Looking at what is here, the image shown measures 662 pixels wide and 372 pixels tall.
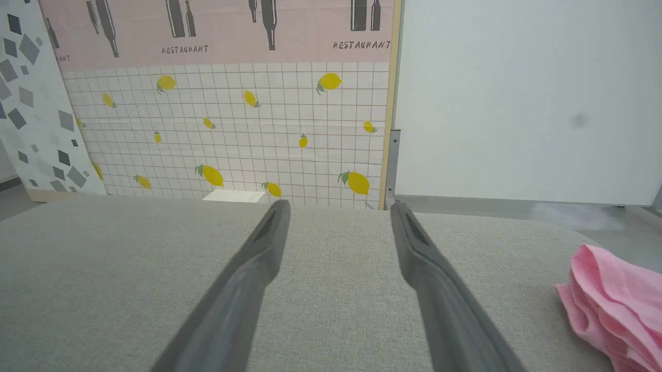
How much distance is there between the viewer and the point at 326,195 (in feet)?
3.237

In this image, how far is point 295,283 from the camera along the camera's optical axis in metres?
0.284

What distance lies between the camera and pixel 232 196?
3.285 feet

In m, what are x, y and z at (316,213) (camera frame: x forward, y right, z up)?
(0.445, -0.026, -0.051)

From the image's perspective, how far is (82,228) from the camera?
0.395 metres

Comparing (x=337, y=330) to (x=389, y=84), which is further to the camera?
(x=389, y=84)

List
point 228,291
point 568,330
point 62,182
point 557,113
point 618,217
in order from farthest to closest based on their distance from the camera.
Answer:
point 62,182
point 618,217
point 557,113
point 568,330
point 228,291

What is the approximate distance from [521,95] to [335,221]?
2.987 feet

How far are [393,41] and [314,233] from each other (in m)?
0.662

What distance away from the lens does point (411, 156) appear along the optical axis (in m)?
1.046

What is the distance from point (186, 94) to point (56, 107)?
627mm

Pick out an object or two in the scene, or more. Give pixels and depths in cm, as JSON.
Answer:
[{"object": "pink garment", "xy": [615, 301], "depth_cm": 21.4}]

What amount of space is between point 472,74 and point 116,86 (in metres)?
1.310

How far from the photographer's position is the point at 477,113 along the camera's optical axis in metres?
0.943

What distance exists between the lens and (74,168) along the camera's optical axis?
1.125 meters

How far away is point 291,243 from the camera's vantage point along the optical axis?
0.355 metres

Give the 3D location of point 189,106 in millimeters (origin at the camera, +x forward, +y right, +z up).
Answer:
(926, -518, 285)
